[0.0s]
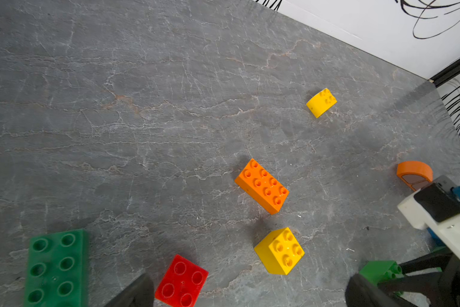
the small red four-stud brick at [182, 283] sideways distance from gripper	54 mm left
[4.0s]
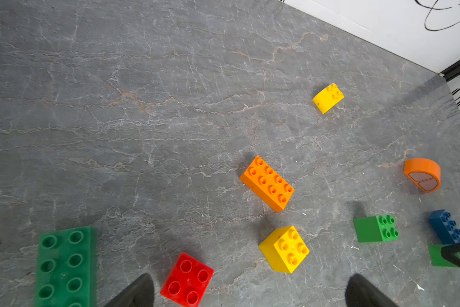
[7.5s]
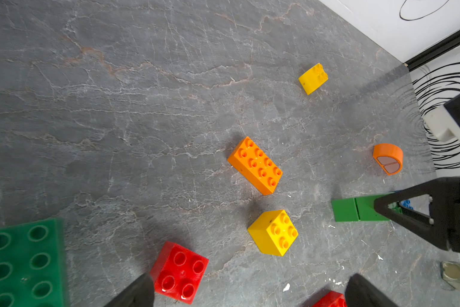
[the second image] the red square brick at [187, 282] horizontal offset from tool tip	51 mm left
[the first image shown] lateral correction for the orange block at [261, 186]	13 mm right
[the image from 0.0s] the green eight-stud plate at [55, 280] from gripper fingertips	153 mm
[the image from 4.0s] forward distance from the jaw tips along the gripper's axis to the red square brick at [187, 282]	42 mm
